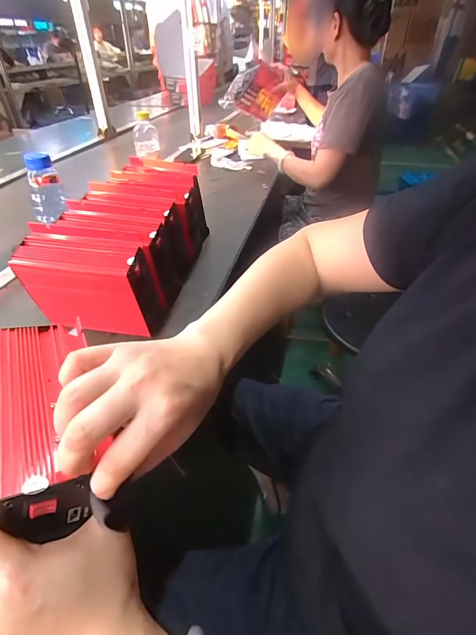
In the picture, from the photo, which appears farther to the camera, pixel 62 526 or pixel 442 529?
pixel 62 526

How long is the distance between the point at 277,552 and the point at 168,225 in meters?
0.51

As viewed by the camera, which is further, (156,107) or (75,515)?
(156,107)

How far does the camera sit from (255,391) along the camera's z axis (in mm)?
727

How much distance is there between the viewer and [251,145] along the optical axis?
1.18m

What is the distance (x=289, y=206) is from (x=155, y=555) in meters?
1.09

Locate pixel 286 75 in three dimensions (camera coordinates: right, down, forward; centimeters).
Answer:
(16.7, -83.5, 120.3)

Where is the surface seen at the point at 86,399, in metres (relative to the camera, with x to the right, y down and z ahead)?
(-0.088, 0.047, 0.202)

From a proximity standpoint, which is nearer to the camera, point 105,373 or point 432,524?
point 432,524

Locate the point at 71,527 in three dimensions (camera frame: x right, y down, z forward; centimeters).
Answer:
(-11.3, 14.3, 23.6)

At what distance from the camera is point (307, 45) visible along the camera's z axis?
2090mm

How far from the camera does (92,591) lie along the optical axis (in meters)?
0.21

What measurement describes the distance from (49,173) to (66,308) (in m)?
0.26

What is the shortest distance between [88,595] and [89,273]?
34.5cm

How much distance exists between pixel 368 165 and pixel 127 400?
112.0 cm

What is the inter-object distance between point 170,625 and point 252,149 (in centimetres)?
122.0

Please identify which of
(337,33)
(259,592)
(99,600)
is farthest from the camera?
(337,33)

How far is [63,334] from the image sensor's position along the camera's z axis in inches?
13.09

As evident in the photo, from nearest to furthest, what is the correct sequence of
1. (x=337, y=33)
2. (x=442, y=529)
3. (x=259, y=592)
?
(x=442, y=529) → (x=259, y=592) → (x=337, y=33)

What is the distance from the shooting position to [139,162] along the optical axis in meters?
0.74

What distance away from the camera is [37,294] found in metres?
0.50

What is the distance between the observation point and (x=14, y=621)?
0.629ft

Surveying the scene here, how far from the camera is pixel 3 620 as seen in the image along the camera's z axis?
0.19m
